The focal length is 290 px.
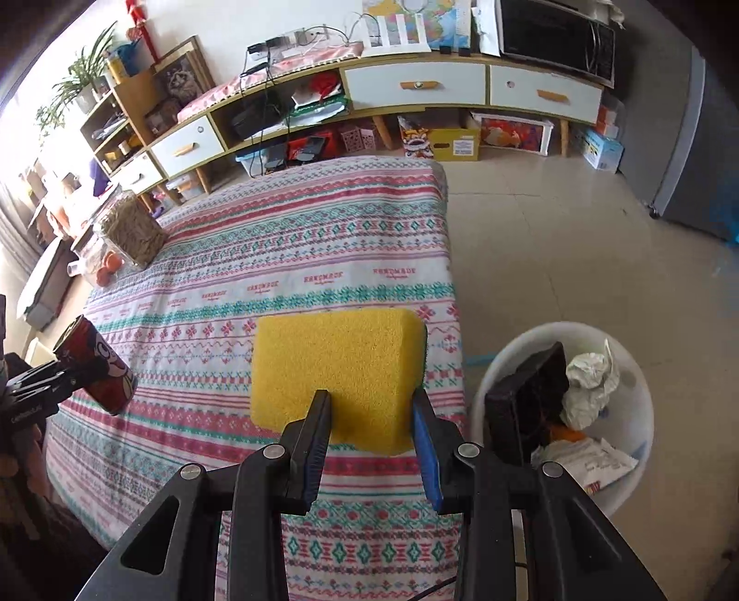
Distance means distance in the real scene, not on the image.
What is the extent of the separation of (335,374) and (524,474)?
83 millimetres

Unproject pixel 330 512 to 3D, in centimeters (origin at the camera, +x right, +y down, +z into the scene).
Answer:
(-3.0, 13.3, 17.0)

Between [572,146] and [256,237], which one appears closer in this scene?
[256,237]

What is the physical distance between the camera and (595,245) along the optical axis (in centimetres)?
61.2

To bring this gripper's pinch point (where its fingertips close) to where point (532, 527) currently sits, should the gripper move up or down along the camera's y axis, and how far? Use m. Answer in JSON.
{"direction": "down", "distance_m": 0.019}

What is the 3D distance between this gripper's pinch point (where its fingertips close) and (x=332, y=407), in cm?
2.2

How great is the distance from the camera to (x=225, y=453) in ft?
0.67

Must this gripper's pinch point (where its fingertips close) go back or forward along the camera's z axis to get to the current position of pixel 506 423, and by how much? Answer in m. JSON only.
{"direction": "forward", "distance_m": 0.052}

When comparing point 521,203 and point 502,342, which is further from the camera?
point 521,203

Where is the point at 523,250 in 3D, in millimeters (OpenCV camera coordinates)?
(392, -192, 641)

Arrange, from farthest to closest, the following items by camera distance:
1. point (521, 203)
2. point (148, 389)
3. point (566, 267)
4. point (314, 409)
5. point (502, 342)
point (521, 203) > point (566, 267) > point (502, 342) > point (148, 389) > point (314, 409)

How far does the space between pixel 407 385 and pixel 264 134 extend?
1.14 m

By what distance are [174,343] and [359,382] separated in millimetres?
278

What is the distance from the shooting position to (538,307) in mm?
559

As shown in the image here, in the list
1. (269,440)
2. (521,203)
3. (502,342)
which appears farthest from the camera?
(521,203)

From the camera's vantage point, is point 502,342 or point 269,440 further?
point 502,342

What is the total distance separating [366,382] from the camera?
0.368ft

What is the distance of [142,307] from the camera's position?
31.5cm

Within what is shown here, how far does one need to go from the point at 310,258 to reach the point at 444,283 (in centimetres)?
14.1

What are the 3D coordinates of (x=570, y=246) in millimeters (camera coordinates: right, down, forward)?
(550, -219, 624)

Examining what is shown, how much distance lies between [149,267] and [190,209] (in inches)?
5.26

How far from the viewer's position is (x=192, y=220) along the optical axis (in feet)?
1.28

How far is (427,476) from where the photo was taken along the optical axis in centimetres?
7.6

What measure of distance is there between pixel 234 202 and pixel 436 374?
1.313ft

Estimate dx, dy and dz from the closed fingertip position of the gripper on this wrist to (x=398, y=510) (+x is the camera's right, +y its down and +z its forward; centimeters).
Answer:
(1.8, 9.4, 4.1)

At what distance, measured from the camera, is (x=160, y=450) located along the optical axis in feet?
0.70

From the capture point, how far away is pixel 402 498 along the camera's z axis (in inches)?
6.86
